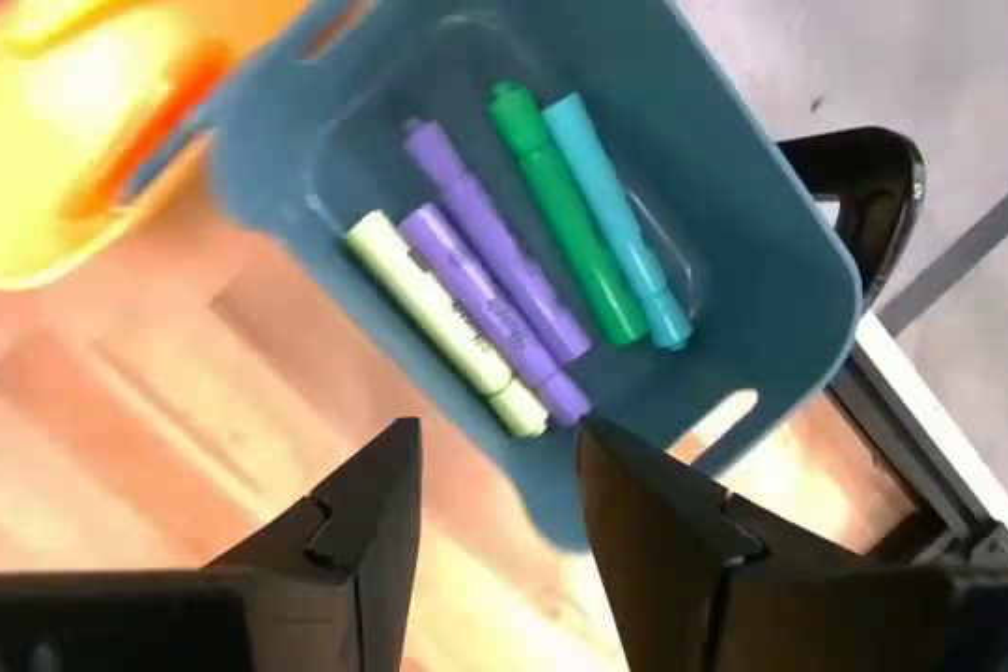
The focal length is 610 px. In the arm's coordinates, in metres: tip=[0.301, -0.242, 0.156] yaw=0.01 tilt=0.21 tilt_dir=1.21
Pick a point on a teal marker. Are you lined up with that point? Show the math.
Teal marker: at (616, 219)
Going straight down, the gripper lands at: (444, 324)
Offset right in the image ~ 0.071 m
Offset up in the image ~ 0.043 m
Image right, in the arm's axes = (cos(yaw), sin(yaw)) = (cos(0.01), sin(0.01)) = (1.000, 0.010)
Image up, in the arm's axes = (-sin(yaw), cos(yaw)) = (-0.010, 1.000)
Move = offset right * image right + offset up * image up = 0.071 * (1.000, 0.010) + 0.043 * (-0.010, 1.000) = (0.071, 0.044) m
Target = tip + move = (0.301, -0.242) + (0.071, 0.044) = (0.372, -0.198) m
Distance to move = sqrt(0.071**2 + 0.044**2) = 0.084 m
Lined up (within 0.02 m)? 0.084 >= 0.02, so no
